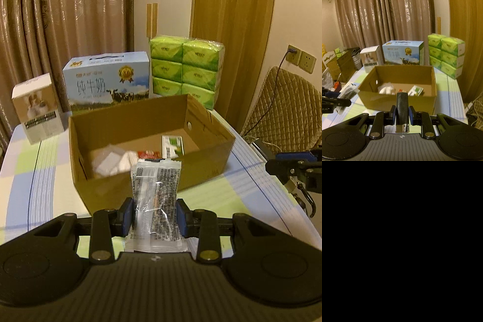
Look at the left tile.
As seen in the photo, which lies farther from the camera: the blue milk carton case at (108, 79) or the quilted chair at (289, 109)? the quilted chair
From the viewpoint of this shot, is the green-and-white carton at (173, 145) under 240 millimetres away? no
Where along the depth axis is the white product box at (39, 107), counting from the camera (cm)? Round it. 45 centimetres
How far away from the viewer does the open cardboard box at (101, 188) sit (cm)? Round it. 31 centimetres
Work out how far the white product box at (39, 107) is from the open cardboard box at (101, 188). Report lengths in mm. 360 millimetres
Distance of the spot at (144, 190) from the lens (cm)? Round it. 15 centimetres
